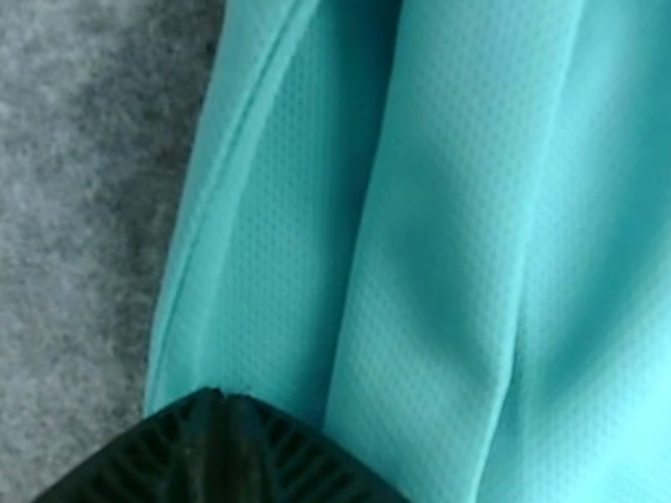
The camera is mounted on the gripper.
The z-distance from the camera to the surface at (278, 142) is 11.7 centimeters.
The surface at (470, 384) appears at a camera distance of 11.1 centimeters.
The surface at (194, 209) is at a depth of 11.0 centimeters.
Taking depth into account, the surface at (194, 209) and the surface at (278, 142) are 1.7 centimeters apart.
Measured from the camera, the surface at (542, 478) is 11.8 centimeters away.
